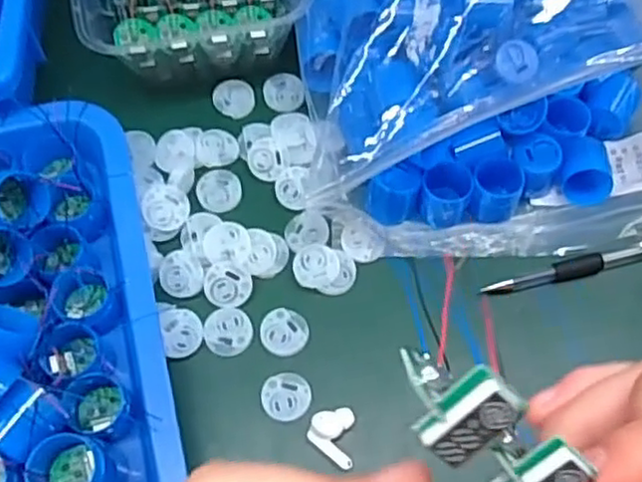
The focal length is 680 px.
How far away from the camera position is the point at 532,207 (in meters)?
0.410

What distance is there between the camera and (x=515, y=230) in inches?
15.82

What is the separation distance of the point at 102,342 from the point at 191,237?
7.5 cm

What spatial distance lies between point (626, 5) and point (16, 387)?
41.7 cm

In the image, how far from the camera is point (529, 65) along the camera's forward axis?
0.419 m

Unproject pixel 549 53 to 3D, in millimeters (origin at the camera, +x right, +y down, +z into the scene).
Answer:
(147, -119, 424)

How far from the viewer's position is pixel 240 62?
0.445 metres

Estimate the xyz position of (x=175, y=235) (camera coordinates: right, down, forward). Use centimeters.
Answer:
(-8.3, -0.3, 40.1)

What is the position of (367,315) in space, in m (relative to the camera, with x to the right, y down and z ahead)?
(0.073, 0.112, 1.007)

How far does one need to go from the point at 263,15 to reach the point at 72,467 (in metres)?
0.279

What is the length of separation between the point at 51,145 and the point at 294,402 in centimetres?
20.7

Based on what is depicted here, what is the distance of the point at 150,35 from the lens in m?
0.415

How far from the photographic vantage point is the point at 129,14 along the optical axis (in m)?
0.419

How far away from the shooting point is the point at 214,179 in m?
0.421

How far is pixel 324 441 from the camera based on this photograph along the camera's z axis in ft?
1.141

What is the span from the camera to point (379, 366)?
1007 mm
